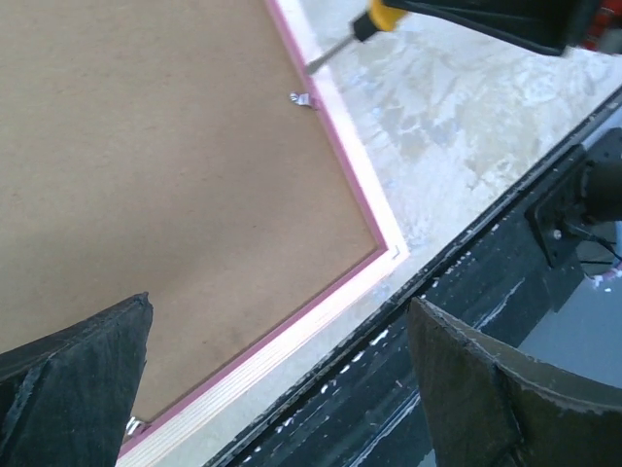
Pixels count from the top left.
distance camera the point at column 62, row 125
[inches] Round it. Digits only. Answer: 8
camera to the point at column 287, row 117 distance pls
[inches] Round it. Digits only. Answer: 10
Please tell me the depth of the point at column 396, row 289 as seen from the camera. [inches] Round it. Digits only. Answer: 12
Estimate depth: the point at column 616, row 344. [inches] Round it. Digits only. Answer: 19
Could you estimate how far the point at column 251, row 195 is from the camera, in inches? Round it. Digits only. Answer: 10
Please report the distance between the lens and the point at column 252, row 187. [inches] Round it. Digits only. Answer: 10
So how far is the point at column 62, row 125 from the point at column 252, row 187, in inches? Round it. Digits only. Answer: 4
